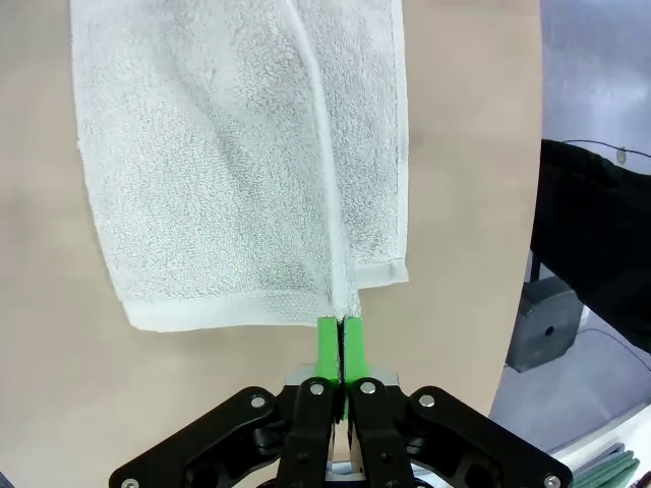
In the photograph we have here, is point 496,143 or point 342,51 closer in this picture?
point 342,51

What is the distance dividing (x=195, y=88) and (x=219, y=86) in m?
0.013

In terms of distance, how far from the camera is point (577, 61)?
1045 mm

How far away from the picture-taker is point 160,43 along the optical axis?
0.158 meters

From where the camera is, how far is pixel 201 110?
0.581ft

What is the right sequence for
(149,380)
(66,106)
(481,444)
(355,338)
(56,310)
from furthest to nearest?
(149,380) → (56,310) → (66,106) → (355,338) → (481,444)

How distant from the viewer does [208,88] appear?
173mm

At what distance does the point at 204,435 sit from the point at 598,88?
1680mm

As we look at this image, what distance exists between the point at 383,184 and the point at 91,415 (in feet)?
0.962

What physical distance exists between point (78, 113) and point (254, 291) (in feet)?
0.497

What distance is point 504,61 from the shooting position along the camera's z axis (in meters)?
0.191

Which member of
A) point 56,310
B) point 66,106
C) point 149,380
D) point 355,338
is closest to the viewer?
point 355,338

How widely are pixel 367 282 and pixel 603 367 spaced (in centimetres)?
241.8

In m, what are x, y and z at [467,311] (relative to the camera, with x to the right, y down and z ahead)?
(0.103, 0.043, 0.258)

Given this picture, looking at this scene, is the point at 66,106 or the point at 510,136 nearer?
the point at 66,106

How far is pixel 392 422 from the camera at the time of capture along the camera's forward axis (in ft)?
0.315

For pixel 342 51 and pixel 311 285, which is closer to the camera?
pixel 342 51

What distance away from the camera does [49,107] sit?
0.517 ft

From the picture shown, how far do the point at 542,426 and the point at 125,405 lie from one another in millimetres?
2433

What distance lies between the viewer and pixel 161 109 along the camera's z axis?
0.566ft

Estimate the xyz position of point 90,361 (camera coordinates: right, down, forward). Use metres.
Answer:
(-0.175, 0.079, 0.224)

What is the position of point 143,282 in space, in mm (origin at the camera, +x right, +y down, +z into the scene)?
(-113, 17, 208)

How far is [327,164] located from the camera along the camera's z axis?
19.5cm
